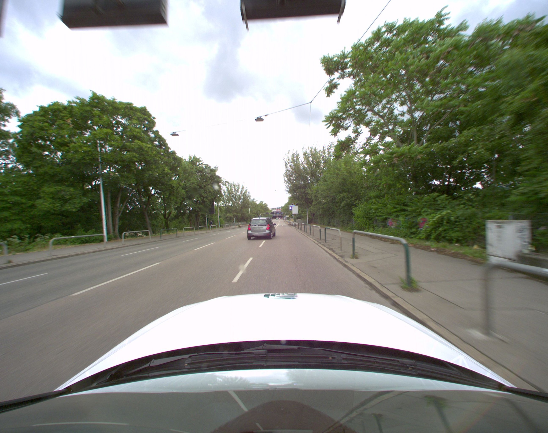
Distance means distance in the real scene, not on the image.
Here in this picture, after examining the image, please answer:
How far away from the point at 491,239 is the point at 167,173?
863 inches

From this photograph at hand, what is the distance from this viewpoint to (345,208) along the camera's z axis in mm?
24195

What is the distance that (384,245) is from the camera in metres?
9.30

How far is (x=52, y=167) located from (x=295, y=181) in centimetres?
3778

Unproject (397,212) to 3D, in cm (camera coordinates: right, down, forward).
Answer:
(744, -18, 1274)

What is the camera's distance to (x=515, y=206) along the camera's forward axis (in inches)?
267

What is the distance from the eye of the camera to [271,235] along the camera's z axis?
1561 cm

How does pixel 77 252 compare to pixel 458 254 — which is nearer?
pixel 458 254

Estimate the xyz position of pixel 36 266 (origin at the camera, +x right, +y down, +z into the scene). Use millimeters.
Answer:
(-9368, 1975, 7952)

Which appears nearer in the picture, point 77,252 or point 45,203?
point 77,252

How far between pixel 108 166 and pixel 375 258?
19971mm

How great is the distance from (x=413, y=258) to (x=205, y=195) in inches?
1230

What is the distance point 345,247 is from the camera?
9.40 metres

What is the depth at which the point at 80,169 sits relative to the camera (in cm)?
1707

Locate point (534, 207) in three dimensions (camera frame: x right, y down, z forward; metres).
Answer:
(7.75, -0.23, 6.18)

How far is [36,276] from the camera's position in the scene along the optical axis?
20.3 ft

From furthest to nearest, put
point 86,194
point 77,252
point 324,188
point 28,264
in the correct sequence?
point 324,188, point 86,194, point 77,252, point 28,264

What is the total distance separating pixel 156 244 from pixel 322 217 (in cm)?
2853

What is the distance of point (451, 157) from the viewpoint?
1206cm

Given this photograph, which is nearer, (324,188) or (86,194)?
(86,194)

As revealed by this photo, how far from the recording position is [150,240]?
17224mm

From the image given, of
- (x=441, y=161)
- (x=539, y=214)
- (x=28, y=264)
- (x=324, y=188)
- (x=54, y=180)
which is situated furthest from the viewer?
(x=324, y=188)

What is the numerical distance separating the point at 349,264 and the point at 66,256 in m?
13.3
